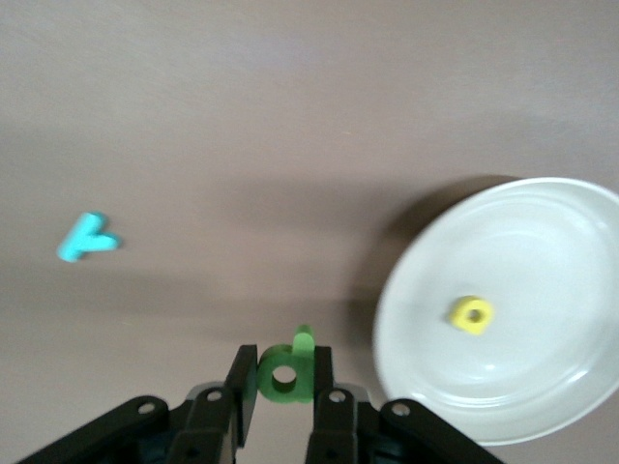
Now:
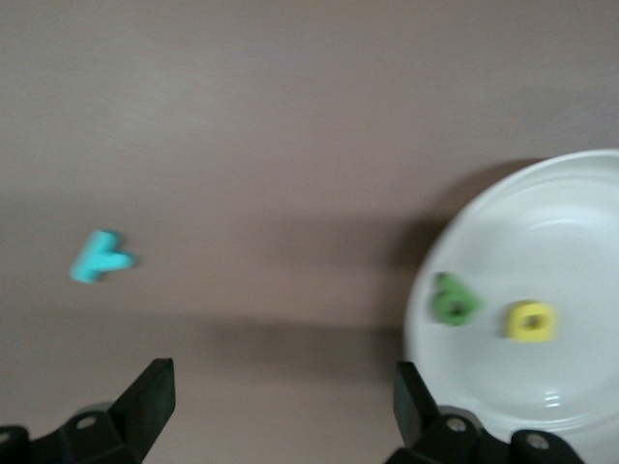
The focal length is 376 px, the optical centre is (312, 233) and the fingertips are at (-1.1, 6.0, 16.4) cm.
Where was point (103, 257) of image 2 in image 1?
[90, 238]
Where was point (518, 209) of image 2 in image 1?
[483, 219]
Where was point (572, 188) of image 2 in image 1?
[531, 205]
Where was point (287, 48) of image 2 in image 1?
[285, 50]
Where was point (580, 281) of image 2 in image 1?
[519, 284]
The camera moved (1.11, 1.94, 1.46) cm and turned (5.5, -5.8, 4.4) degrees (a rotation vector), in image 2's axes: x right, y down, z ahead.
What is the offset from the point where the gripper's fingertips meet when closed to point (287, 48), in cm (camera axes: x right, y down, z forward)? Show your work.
Match in image 1: (285, 50)
Lens distortion: small
Without the rotation = (285, 50) rotated by (-5.5, 5.8, -4.4) degrees = (311, 94)
Disparity in y = 94 - 48 = 46 px
Pixels from centre = 94 - 233 = -139 px
Depth = (focal length * move down - pixels from centre * move ahead) / disparity = (376 * 1.94 - (-139) * 1.46) / 46 = (729.44 - (-202.94)) / 46 = 932.38 / 46 = 20.3 cm
Right of the camera = (x - centre x) * depth / focal length = (287 - 312) * 20.3 / 376 = -1.3 cm
Down from the camera = (y - centre y) * depth / focal length = (48 - 233) * 20.3 / 376 = -10.0 cm
From the fingertips = (right, down, depth) - fingertips = (-1.3, -10.0, 20.3) - (-1.1, 6.0, 16.4) = (-0.2, -16.0, 3.9) cm
Would the fingertips close on that exact spot? no
